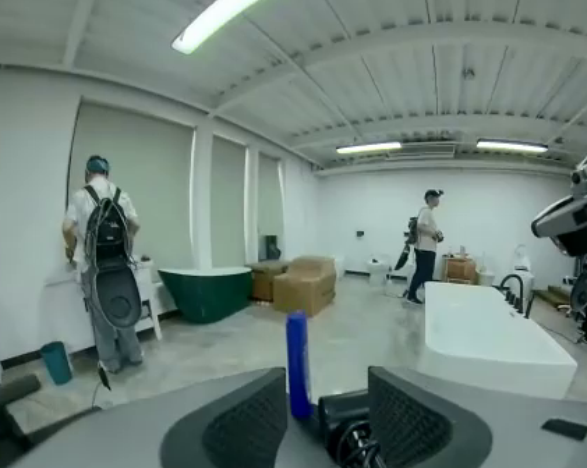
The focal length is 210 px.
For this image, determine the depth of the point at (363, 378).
about 1.47 m
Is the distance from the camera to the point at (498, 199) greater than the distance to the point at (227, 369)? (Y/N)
Y
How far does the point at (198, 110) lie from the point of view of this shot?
about 3.27 m
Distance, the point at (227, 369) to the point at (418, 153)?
about 5.19 m
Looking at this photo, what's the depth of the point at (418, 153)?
about 4.15 m
